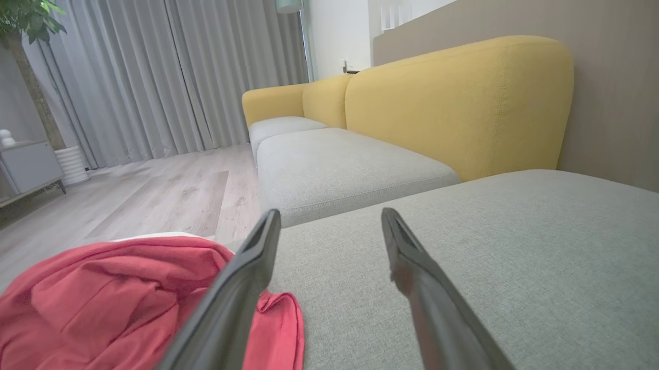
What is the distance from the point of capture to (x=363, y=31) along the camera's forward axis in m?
1.78

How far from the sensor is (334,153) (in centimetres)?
86.0

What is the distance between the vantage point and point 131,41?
2.70m

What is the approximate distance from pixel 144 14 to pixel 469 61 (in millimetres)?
3540

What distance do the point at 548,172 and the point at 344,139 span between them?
738 mm

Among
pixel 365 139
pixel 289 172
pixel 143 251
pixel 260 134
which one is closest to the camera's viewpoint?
pixel 143 251

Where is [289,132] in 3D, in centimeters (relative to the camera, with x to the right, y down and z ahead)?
(-23.9, -37.8, 148.9)

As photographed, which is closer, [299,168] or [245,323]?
[245,323]

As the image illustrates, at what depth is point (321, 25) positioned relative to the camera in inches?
99.58

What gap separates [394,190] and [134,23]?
362.7cm

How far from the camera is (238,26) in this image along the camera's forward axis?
9.812 ft

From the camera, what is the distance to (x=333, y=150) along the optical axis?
3.006 ft

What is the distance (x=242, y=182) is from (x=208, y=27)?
2.30 meters

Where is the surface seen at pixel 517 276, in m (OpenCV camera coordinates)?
(0.195, 0.083, 0.256)

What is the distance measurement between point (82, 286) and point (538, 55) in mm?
942

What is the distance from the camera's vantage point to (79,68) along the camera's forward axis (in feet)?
8.60

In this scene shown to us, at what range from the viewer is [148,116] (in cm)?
299.6

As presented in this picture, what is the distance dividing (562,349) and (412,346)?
0.382ft

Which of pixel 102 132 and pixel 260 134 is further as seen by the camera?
pixel 102 132

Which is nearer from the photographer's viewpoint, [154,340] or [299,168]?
[154,340]

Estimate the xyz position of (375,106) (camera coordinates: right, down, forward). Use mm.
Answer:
(228, -447, 1244)

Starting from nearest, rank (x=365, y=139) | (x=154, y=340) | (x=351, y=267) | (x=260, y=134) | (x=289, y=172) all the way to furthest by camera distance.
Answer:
(x=154, y=340), (x=351, y=267), (x=289, y=172), (x=365, y=139), (x=260, y=134)

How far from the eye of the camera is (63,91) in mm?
2644
